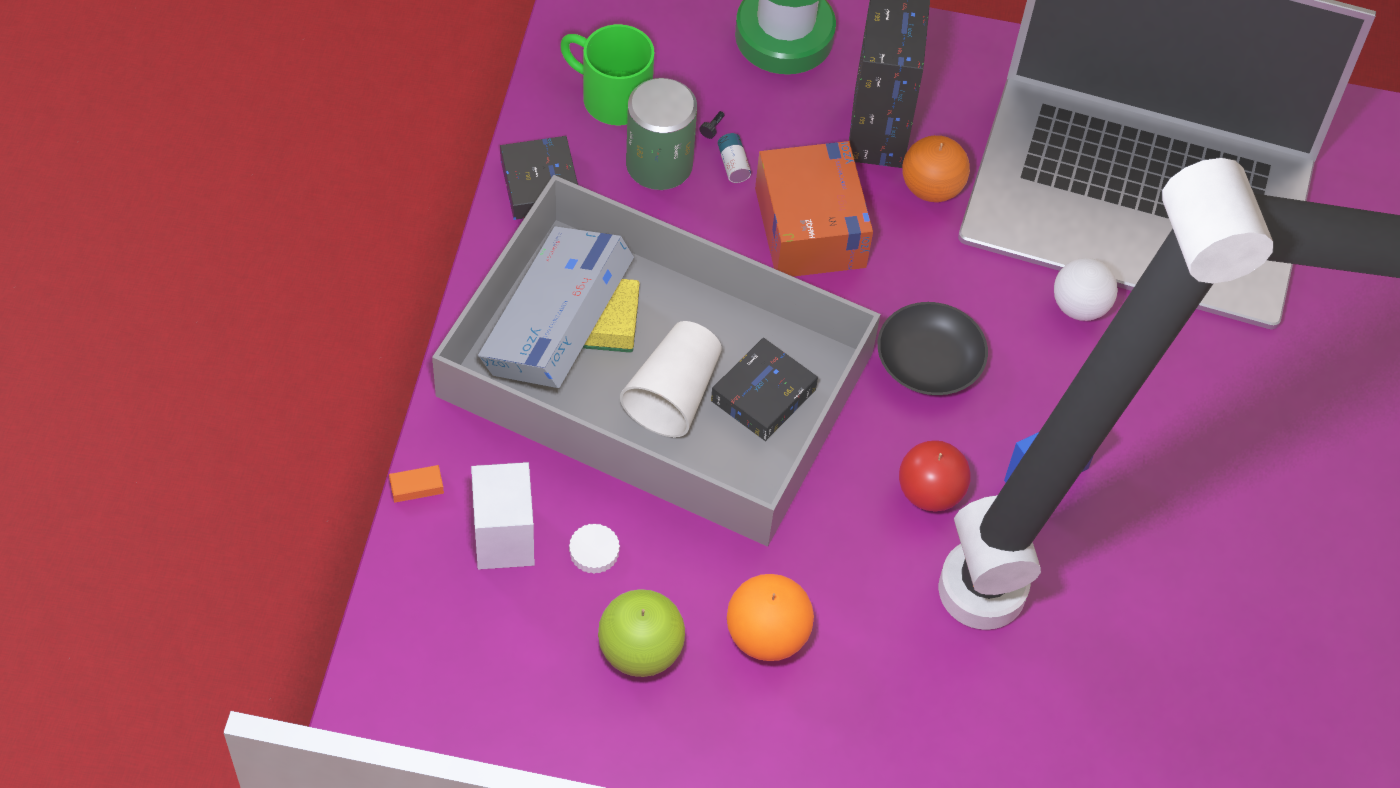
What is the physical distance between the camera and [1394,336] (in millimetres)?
2500

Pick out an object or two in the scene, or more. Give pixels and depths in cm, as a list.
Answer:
- box (503, 515): 223.4 cm

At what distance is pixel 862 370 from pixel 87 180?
4.685 ft

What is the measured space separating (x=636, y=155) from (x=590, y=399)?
0.289 meters

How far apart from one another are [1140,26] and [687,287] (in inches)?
22.60

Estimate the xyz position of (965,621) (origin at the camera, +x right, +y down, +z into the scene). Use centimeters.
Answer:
(26.1, 22.3, 228.2)

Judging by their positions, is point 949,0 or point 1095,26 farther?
point 949,0

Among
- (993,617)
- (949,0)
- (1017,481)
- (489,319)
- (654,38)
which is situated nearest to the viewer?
(1017,481)

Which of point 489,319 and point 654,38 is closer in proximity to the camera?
point 489,319

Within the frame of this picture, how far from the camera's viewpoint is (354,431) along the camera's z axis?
3158mm

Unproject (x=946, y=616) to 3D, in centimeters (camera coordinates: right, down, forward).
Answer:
(24.3, 22.0, 229.6)

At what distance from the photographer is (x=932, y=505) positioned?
2321mm

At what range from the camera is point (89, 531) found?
305.8 cm

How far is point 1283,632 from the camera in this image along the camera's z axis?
230.5cm

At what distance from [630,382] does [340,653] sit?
1.296 feet

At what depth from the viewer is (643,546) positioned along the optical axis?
2.321m

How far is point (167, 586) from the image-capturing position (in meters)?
3.022

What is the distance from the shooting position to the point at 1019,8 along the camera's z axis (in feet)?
11.867
